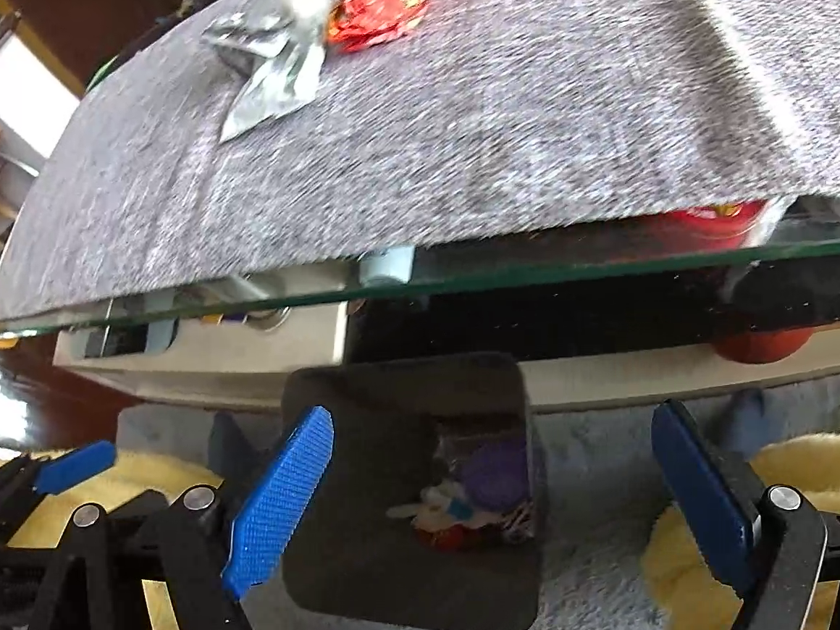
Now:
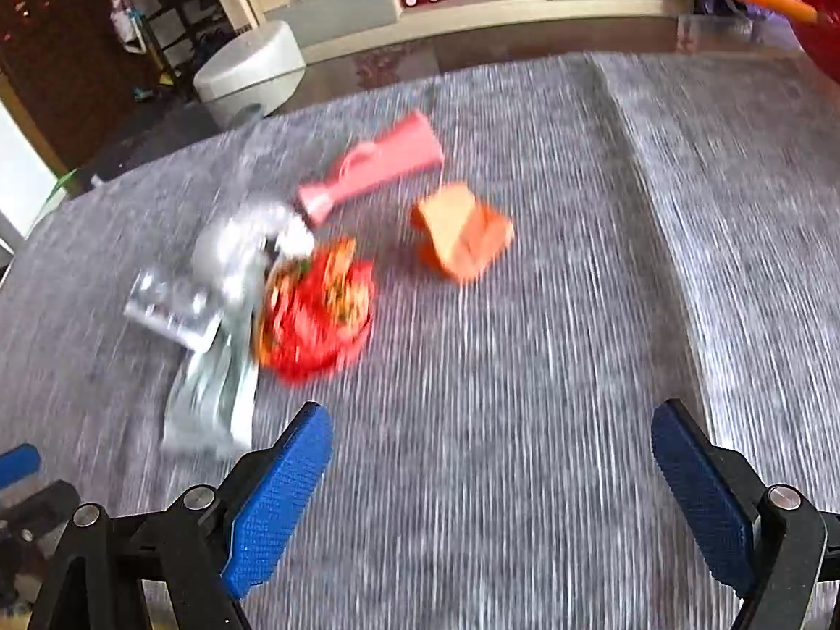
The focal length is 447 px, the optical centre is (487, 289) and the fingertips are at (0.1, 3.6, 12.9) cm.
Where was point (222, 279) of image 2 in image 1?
out of view
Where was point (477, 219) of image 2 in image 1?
out of view
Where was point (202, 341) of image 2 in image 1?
[272, 48]
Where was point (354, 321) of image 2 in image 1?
out of view
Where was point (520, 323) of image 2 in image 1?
out of view
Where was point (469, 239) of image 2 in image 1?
out of view
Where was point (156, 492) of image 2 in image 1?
[205, 183]
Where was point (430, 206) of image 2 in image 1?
out of view
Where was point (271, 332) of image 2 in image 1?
[342, 12]
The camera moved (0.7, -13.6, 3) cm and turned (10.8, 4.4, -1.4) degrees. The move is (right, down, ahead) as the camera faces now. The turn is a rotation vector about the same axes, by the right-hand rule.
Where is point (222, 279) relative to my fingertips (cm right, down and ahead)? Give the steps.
Match in image 1: out of view, so can't triangulate
Depth ≈ 20.0 cm
Right of the camera ≈ -13.6 cm
Down from the camera ≈ -0.5 cm
Offset = (right, down, depth) - fingertips = (-13.6, -0.5, 20.0) - (0.1, 3.6, 12.9) = (-13.7, -4.1, 7.1) cm
Would the fingertips close on that exact spot? no
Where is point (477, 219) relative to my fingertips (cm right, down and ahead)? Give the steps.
Match in image 1: out of view, so can't triangulate
Depth ≈ 22.2 cm
Right of the camera = (x - centre x) * depth / focal length = (477 - 487) * 22.2 / 447 = -0.5 cm
Down from the camera = (y - centre y) * depth / focal length = (219 - 289) * 22.2 / 447 = -3.5 cm
Offset = (right, down, depth) - fingertips = (-0.5, -3.5, 22.2) - (0.1, 3.6, 12.9) = (-0.6, -7.1, 9.3) cm
Would the fingertips close on that exact spot? no
